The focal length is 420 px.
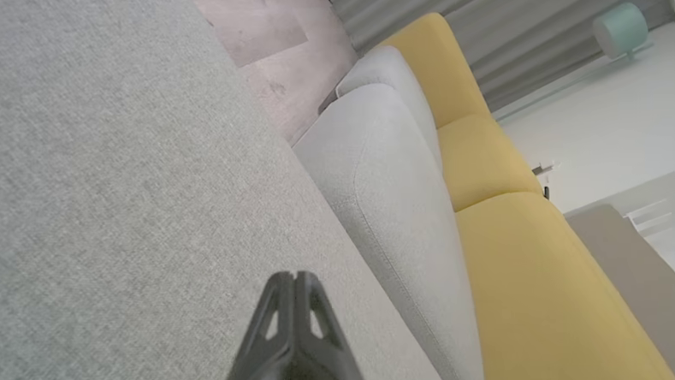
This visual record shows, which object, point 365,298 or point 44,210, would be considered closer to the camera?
point 44,210

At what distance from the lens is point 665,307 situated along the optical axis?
4.088 ft

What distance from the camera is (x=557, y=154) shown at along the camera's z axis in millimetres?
2393

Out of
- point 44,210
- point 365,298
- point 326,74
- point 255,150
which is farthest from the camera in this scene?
point 326,74

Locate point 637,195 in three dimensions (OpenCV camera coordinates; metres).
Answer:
(1.202, 0.028, 1.800)

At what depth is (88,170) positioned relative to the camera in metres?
0.157

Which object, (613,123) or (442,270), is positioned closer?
(442,270)

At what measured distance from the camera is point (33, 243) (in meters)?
0.123

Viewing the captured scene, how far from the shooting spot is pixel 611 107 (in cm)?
256.3

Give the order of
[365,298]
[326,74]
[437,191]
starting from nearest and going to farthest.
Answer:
[365,298] < [437,191] < [326,74]

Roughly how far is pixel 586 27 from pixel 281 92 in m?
2.759

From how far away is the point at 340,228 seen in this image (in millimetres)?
408

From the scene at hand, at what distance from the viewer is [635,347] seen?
33.92 inches

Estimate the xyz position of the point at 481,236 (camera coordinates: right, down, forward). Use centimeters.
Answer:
(48.1, 16.1, 146.0)

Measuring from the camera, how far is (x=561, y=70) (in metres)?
3.448

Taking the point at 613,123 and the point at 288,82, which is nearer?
the point at 288,82

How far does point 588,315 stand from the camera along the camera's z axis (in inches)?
37.69

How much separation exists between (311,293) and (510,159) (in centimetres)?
196.1

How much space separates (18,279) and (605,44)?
3.527 metres

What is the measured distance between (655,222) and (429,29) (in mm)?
1726

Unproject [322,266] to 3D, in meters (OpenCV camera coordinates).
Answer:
(-0.011, 0.056, 0.303)

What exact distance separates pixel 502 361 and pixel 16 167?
1.009m

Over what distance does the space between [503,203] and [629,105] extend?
54.33 inches
